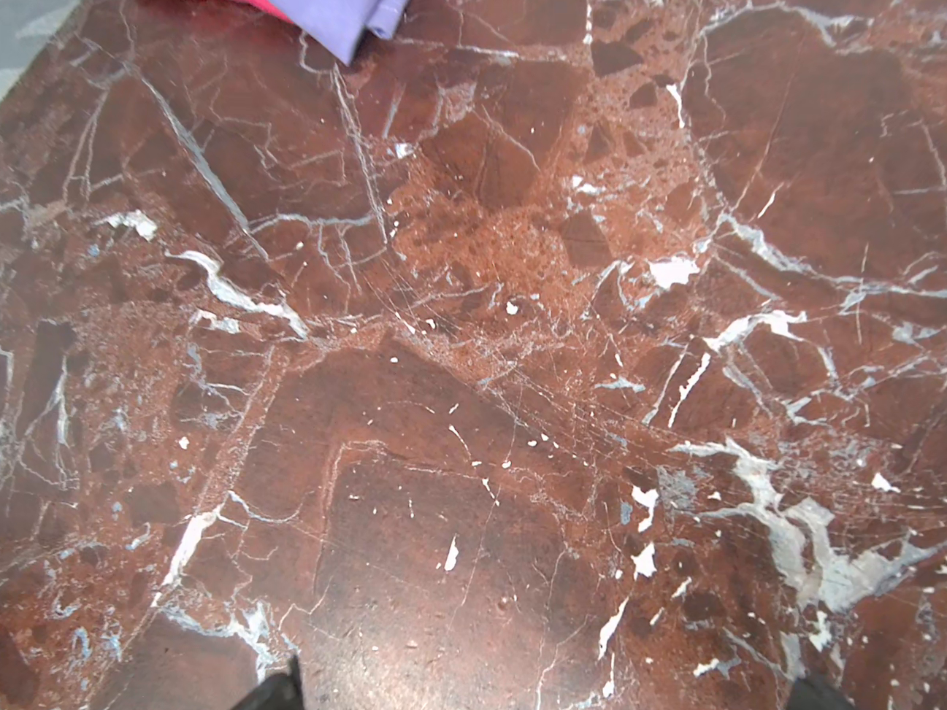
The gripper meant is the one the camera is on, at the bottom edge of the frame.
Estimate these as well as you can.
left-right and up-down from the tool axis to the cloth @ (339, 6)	5 in left; 6 in up.
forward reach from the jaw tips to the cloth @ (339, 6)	13 in.
